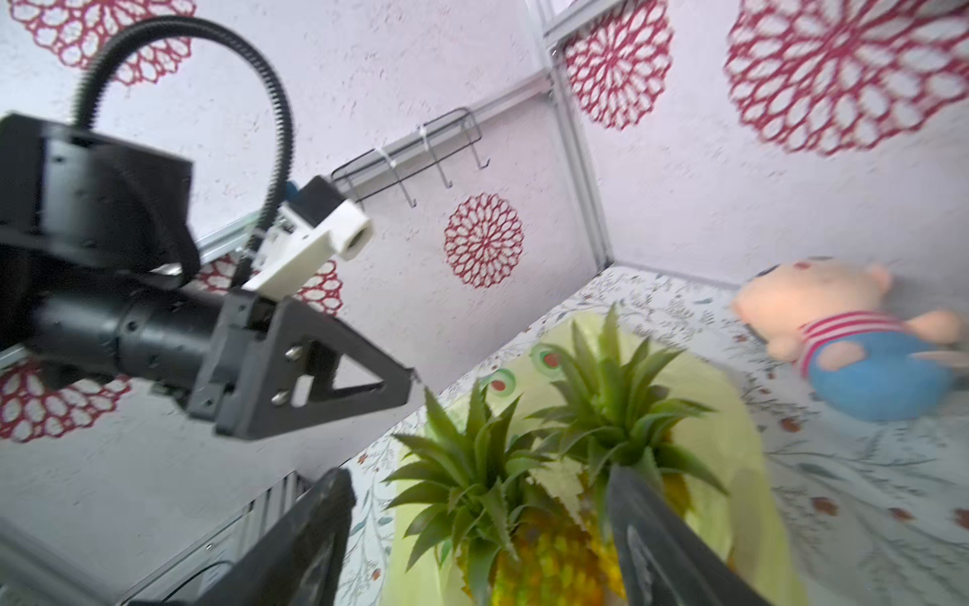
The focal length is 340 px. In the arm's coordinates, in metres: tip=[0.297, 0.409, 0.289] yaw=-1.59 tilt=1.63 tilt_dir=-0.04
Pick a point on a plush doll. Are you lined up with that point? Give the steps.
Plush doll: at (873, 362)
Where the gripper would land, going straight down: below the image
Error right in the image ≈ 0.262 m
Error up in the image ≈ 0.171 m
Image right, in the arm's axes = (cos(yaw), sin(yaw)) = (cos(-1.59), sin(-1.59)) = (-0.019, -1.000)
Image up, in the arm's axes = (-sin(yaw), cos(yaw)) = (1.000, -0.019)
Move = error right · image right + error up · image up = 0.262 · (-0.019, -1.000) + 0.171 · (1.000, -0.019) = (0.166, -0.265) m
Target = tip + move = (0.297, 0.409) + (0.166, -0.265) = (0.463, 0.144) m
Distance to move = √(0.166² + (-0.265)²) = 0.313 m
Lined up (within 0.02 m)? 0.313 ≥ 0.02, so no
